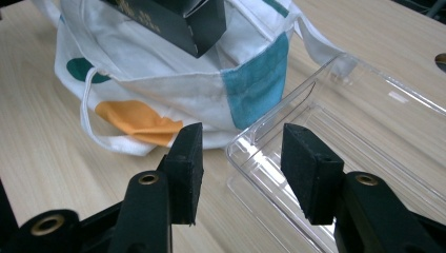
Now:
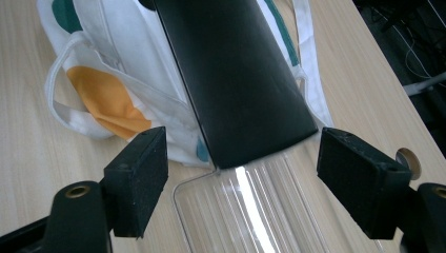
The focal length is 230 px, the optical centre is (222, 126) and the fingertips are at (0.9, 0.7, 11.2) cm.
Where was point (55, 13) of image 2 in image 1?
[70, 72]
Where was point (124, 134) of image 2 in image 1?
[163, 139]
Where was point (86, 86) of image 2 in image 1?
[115, 114]
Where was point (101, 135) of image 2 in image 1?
[143, 150]
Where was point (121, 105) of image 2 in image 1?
[150, 120]
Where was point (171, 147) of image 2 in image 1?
[209, 135]
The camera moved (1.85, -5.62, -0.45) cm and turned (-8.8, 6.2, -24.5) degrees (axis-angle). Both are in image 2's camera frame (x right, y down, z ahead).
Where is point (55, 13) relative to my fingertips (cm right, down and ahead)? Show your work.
Match in image 1: (70, 72)
Lens distortion: small
Without the rotation = (70, 72) rotated by (8.8, -6.2, 24.5) degrees = (70, -47)
Parallax in y = -47 - 13 = -60 px
Pixels from centre = -47 - 126 = -173 px
Depth = (focal length * move down - pixels from centre * move ahead) / parallax = (230 * (-5.62) - (-173) * (-0.45)) / (-60) = (-1292.6 - 77.85) / (-60) = -1370.45 / (-60) = 22.8 cm
Right of the camera: about -16.8 cm
Down from the camera: about -11.3 cm
From the fingertips = (right, down, depth) - fingertips = (-16.8, -11.3, 22.8) - (0.9, 0.7, 11.2) = (-17.7, -12.0, 11.6) cm
Between the fingers? no
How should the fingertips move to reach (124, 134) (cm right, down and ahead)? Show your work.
Match in image 1: (163, 139)
Lens distortion: small
Without the rotation = (163, 139) rotated by (8.8, -6.2, 24.5) degrees = (143, 72)
Parallax in y = 72 - 134 = -62 px
Pixels from centre = 72 - 126 = -54 px
Depth = (focal length * move down - pixels from centre * move ahead) / parallax = (230 * (-5.62) - (-54) * (-0.45)) / (-62) = (-1292.6 - 24.3) / (-62) = -1316.9 / (-62) = 21.2 cm
Right of the camera = (x - centre x) * depth / focal length = (124 - 222) * 21.2 / 230 = -9.0 cm
Down from the camera = (y - centre y) * depth / focal length = (134 - 126) * 21.2 / 230 = 0.7 cm
From the fingertips = (right, down, depth) - fingertips = (-9.0, 0.7, 21.2) - (0.9, 0.7, 11.2) = (-9.9, 0.0, 10.0) cm
Between the fingers? no
